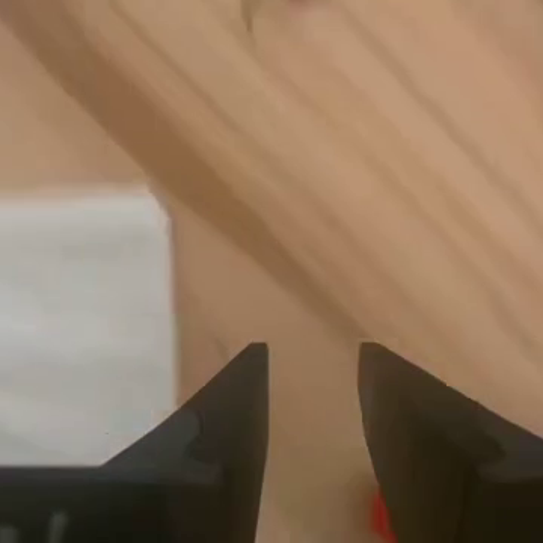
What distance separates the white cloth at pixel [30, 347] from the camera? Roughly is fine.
approximately 0.21m
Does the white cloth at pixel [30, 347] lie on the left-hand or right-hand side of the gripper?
left
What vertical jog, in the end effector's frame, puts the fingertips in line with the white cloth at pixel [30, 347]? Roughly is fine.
0.05m down
